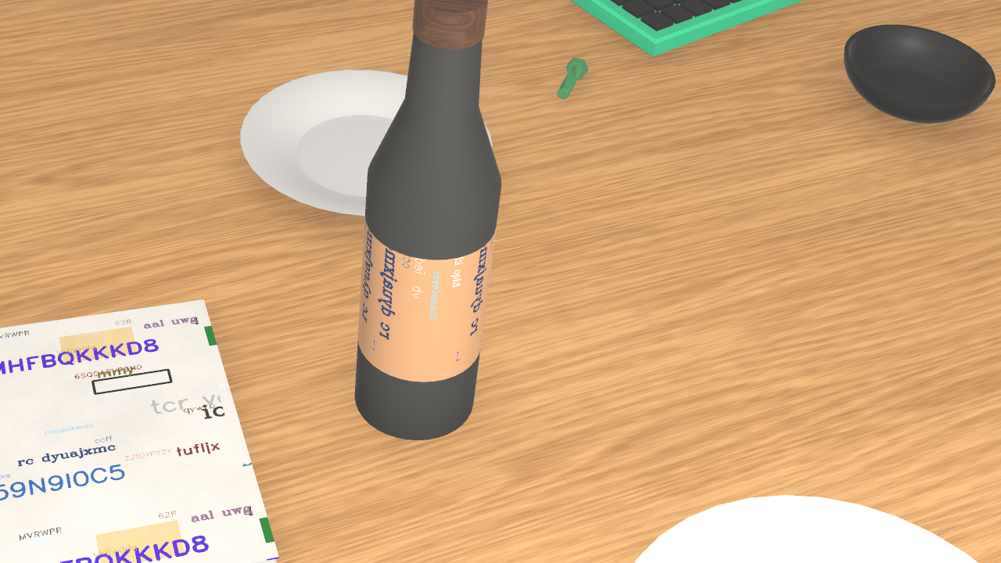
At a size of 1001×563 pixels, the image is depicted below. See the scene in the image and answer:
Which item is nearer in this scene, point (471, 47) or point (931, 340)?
point (471, 47)

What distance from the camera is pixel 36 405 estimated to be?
28.46 inches

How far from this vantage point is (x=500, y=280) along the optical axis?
843mm

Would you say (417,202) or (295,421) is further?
(295,421)

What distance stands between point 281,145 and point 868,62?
0.41 meters

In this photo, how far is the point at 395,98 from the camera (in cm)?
95.1

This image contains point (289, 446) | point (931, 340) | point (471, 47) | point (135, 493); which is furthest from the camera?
point (931, 340)

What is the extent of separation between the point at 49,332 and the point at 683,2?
51.8cm

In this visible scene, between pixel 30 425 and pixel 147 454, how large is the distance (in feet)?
0.19

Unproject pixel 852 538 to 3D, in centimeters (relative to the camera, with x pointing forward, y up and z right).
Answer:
(70.7, -11.9, 16.4)

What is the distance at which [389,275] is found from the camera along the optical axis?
682 millimetres

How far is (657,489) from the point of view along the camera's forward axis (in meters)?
0.74

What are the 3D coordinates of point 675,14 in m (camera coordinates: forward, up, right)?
(1.054, 0.185, 0.121)

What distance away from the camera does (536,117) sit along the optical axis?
38.17 inches

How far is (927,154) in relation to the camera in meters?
0.98

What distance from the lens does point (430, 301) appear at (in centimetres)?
68.6

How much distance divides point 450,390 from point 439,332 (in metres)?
0.04
